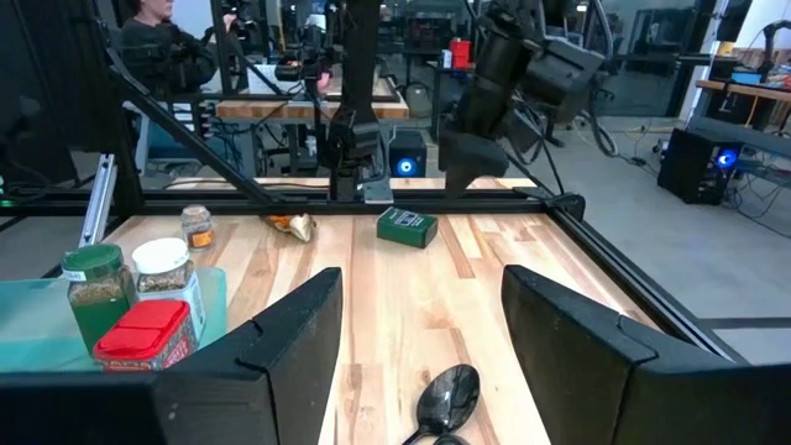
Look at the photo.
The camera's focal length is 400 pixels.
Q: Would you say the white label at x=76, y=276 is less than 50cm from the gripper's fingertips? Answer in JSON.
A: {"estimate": true}
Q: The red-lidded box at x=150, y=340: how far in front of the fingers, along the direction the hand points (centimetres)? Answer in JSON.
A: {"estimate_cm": 15.7}
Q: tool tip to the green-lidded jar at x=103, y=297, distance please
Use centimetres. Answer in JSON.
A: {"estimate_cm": 36.4}
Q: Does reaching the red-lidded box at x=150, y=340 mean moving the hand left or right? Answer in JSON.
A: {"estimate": "left"}
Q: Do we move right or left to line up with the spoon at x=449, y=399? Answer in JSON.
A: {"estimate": "right"}
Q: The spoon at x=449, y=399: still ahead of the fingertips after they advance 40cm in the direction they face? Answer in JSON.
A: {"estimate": false}
